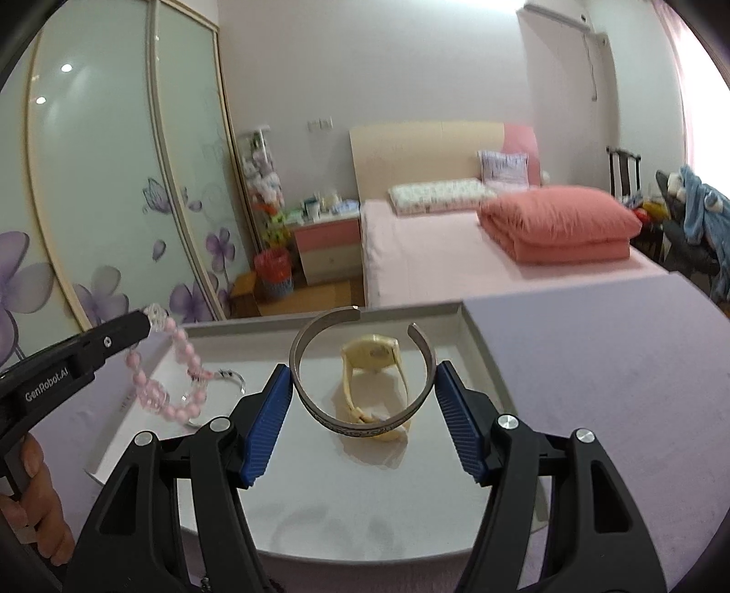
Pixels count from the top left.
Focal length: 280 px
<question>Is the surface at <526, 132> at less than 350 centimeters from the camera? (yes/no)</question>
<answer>Yes</answer>
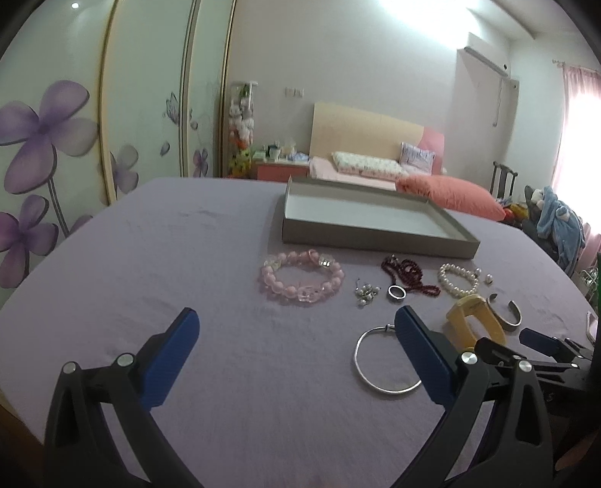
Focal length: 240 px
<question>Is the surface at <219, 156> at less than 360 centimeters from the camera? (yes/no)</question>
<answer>Yes</answer>
